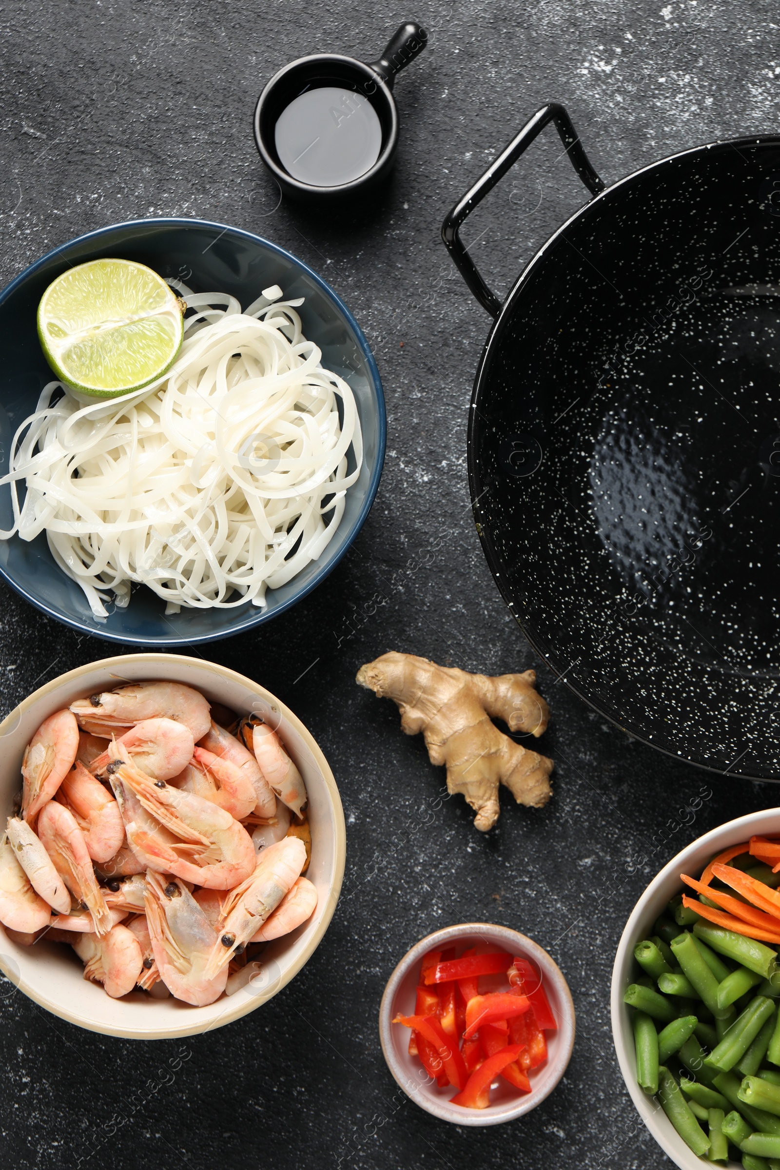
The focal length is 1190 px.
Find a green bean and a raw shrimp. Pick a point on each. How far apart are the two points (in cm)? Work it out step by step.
Green bean: at (698, 972), depth ≈ 42.9 cm
Raw shrimp: at (182, 831), depth ≈ 42.3 cm
Gap across the image ≈ 19.2 cm
Depth gap = 42.9 - 42.3 = 0.6 cm
Straight-line distance = √(gap across the image² + depth gap²) = √(19.2² + 0.6²) = 19.2 cm
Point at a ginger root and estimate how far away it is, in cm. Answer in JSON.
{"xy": [469, 728], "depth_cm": 46.5}
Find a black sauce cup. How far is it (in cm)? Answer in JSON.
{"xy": [352, 82], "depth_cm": 48.6}
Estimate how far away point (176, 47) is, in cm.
50.1
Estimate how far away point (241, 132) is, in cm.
49.9
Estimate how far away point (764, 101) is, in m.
0.494
